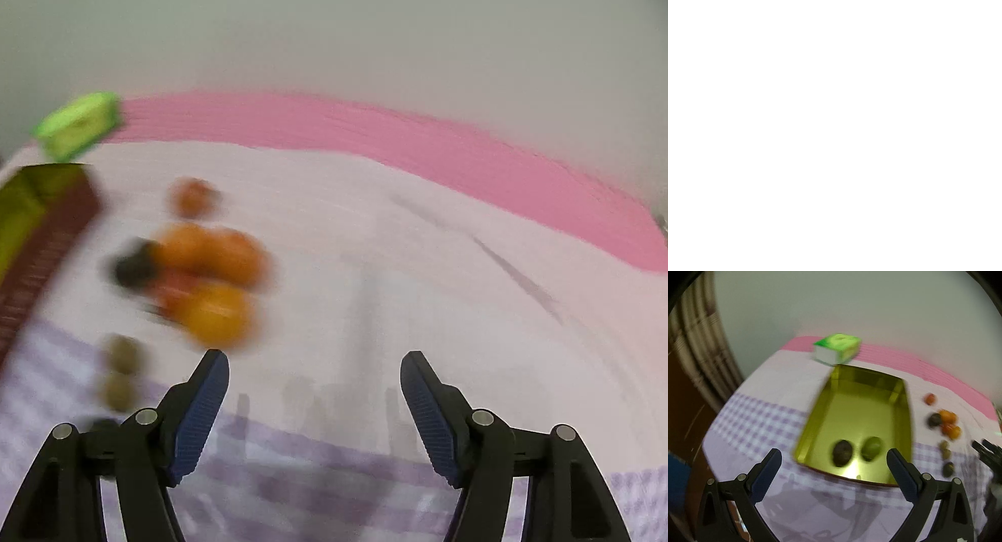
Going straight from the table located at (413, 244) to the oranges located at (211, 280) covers 144 mm.
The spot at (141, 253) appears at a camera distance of 171 mm.
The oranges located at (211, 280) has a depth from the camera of 177 mm.
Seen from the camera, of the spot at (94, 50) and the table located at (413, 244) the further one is the spot at (94, 50).
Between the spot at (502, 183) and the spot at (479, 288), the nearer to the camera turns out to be the spot at (479, 288).
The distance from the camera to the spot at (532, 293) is 207 mm.
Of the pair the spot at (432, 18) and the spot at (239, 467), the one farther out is the spot at (432, 18).
